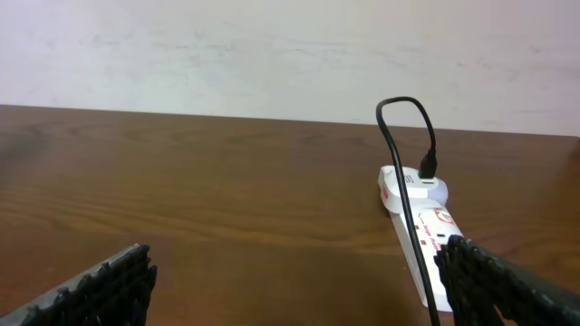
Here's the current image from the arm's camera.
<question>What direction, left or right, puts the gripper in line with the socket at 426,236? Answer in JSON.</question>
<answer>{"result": "right"}</answer>
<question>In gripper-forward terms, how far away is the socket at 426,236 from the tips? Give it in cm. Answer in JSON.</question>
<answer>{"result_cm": 17.2}</answer>
